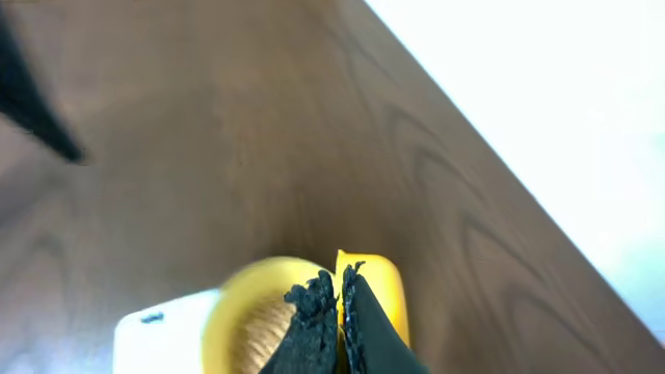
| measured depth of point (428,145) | 47.2 cm |
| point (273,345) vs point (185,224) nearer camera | Point (273,345) |
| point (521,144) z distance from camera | 43.1 cm |
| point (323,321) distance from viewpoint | 7.4 cm |
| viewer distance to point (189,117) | 49.3 cm |
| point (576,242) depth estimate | 38.7 cm |
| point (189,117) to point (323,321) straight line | 48.3 cm |
